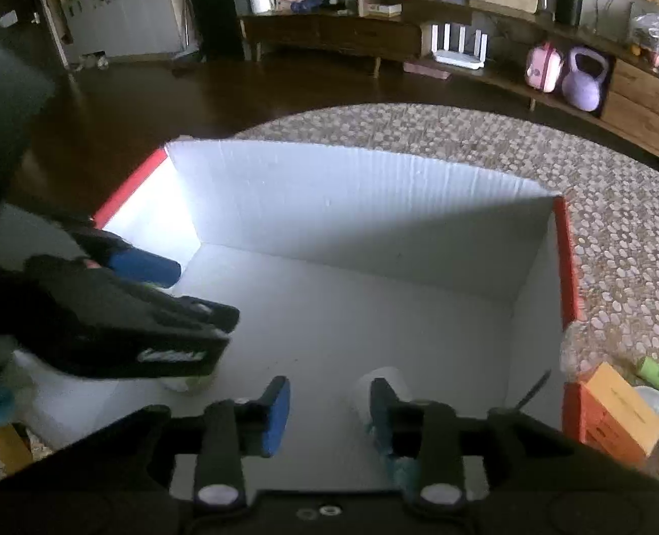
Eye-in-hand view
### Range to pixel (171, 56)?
Around 243.4 cm.

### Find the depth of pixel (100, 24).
Around 270.4 cm.

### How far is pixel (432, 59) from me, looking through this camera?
Around 152.5 cm.

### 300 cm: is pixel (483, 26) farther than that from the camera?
No.

